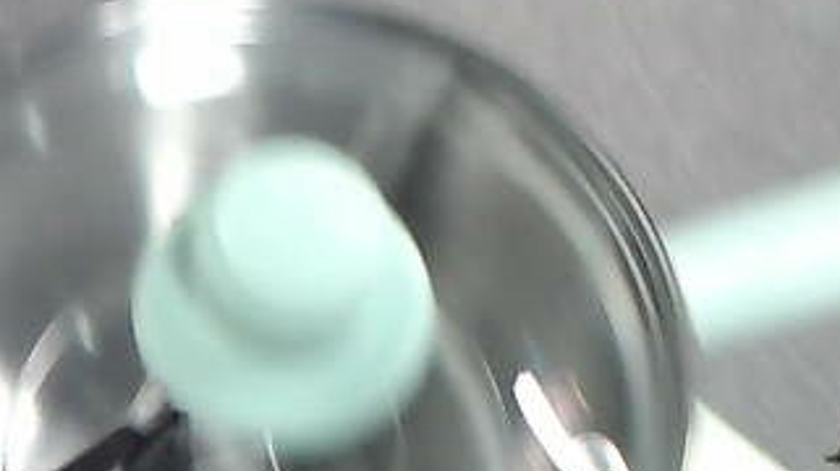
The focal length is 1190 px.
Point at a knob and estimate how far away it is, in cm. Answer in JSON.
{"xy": [286, 294], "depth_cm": 18.2}
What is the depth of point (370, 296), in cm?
19.3
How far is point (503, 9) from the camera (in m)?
0.467
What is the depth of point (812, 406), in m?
0.401
